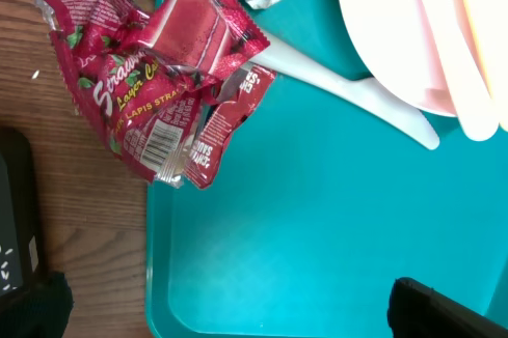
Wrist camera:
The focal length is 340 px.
Considering the white utensil at 471,96 and the red wrapper at 201,33, the one nearest the gripper tips turns out to be the red wrapper.
